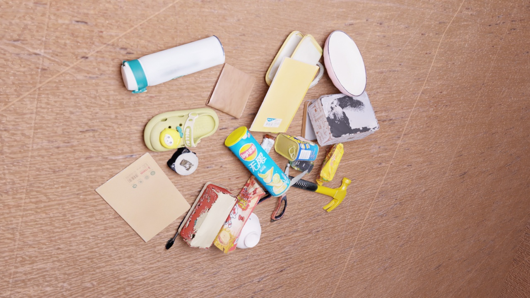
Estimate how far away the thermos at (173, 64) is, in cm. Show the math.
Edges: (122, 79), (224, 50)
Actual span across the view ≈ 23.3 cm
Span in the image = sqrt((224 - 122)^2 + (79 - 50)^2) = 106 px
Focal length ≈ 380 px
Depth = focal length * actual span / span in the image = 380 * 23.3 / 106 = 83.5 cm
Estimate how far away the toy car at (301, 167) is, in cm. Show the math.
Edges: (288, 162), (314, 164)
Actual span across the view ≈ 7.8 cm
Span in the image = sqrt((314 - 288)^2 + (164 - 162)^2) = 26 px
Depth = focal length * actual span / span in the image = 380 * 7.8 / 26 = 114.0 cm
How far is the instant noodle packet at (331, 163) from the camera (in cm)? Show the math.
Edges: (337, 143), (321, 184)
Actual span across the view ≈ 13.5 cm
Span in the image = sqrt((337 - 321)^2 + (184 - 143)^2) = 44 px
Depth = focal length * actual span / span in the image = 380 * 13.5 / 44 = 116.6 cm
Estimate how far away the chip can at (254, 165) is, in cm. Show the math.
Edges: (231, 132), (286, 191)
Actual span across the view ≈ 21.7 cm
Span in the image = sqrt((286 - 231)^2 + (191 - 132)^2) = 81 px
Depth = focal length * actual span / span in the image = 380 * 21.7 / 81 = 101.8 cm
